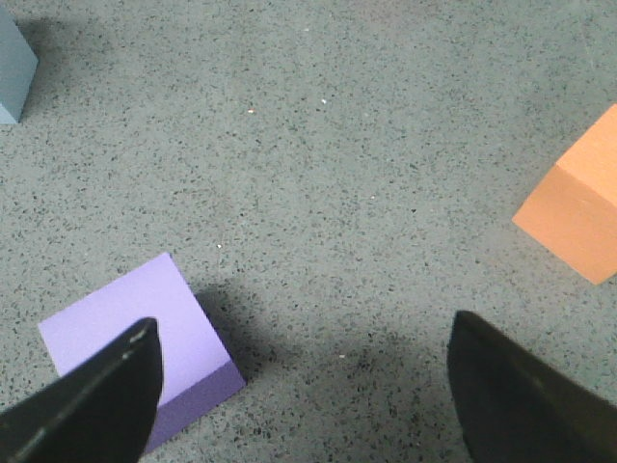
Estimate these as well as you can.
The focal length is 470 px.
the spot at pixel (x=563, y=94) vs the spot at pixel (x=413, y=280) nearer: the spot at pixel (x=413, y=280)
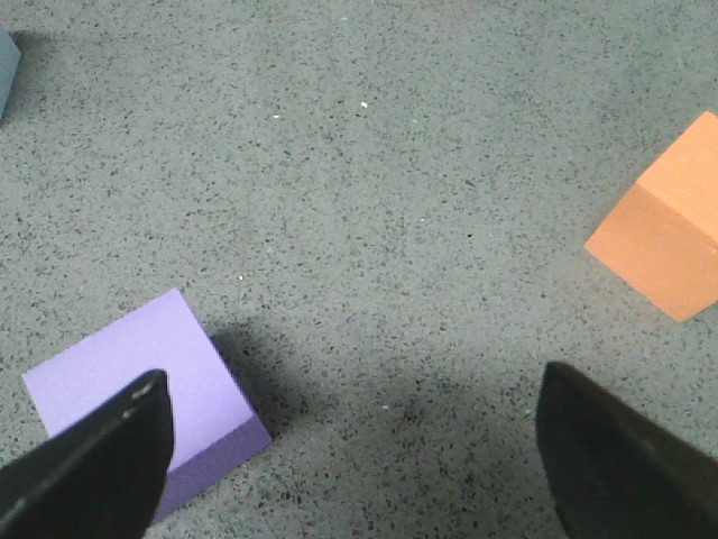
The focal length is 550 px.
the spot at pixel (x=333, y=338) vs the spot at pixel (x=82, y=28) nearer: the spot at pixel (x=333, y=338)
